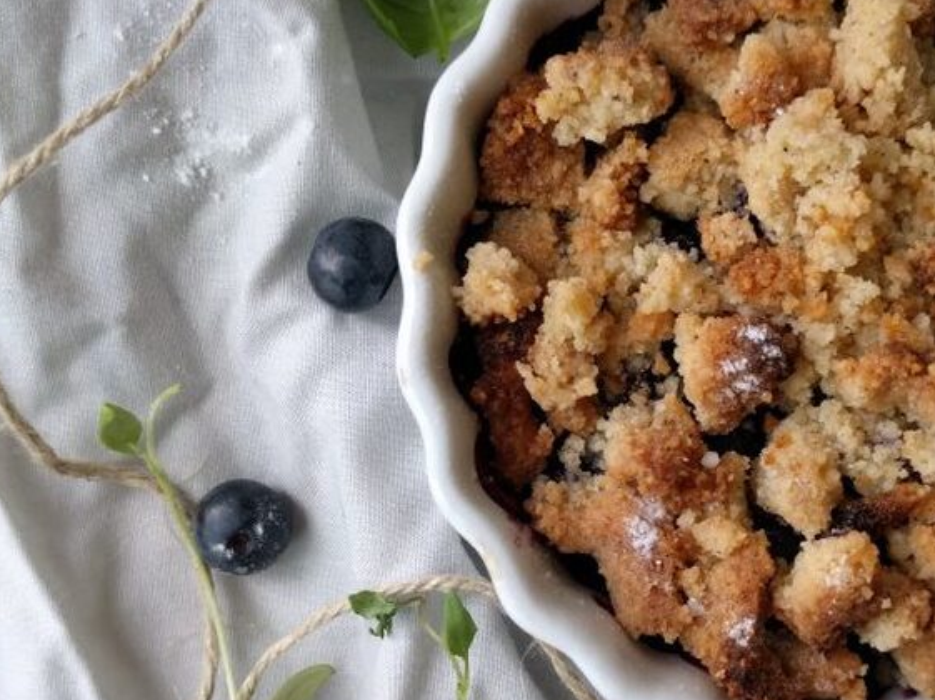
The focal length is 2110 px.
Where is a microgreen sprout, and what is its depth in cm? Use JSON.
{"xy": [299, 684], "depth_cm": 30.2}
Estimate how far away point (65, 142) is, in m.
0.298
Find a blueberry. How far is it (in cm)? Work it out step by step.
Pixel: (242, 525)
Opposite edges: (199, 547), (290, 502)
Size in the image = √((290 - 199)² + (547 - 502)²) = 102 px
Real size ≈ 1.5 cm
Distance = focal length × real size / size in the image = 2110 × 1.5 / 102 = 31.0 cm
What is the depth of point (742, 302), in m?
0.266
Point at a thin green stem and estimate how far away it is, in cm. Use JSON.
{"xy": [200, 577], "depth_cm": 30.1}
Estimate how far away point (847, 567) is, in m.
0.260
